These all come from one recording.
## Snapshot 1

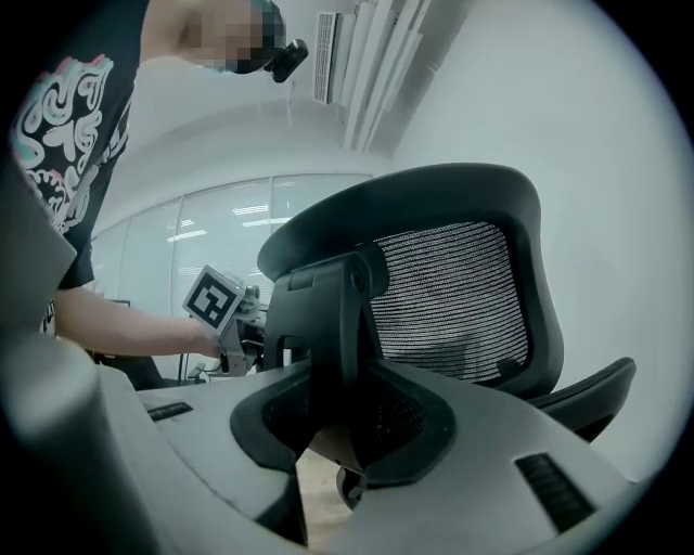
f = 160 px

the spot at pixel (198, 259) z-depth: 1.25 m.
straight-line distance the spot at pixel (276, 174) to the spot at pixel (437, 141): 1.54 m.
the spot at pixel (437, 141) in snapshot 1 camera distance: 0.97 m.
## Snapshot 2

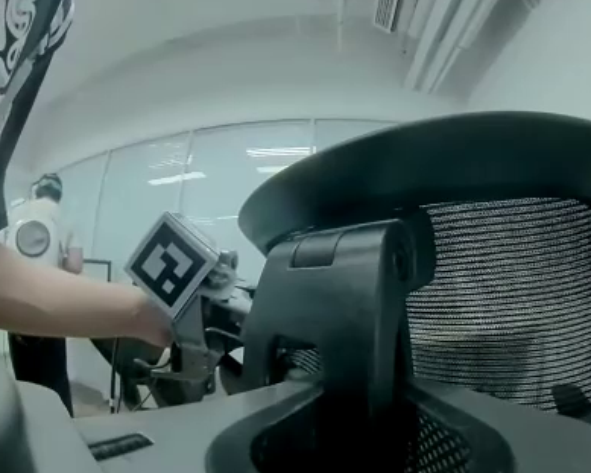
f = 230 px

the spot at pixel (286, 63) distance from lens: 2.01 m.
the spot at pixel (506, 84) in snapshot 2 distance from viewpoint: 1.01 m.
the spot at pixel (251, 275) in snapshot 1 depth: 1.32 m.
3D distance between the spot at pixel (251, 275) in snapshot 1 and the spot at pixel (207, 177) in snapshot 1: 1.32 m.
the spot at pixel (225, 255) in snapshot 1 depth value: 1.30 m.
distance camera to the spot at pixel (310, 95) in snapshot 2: 1.90 m.
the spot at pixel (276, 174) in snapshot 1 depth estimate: 1.47 m.
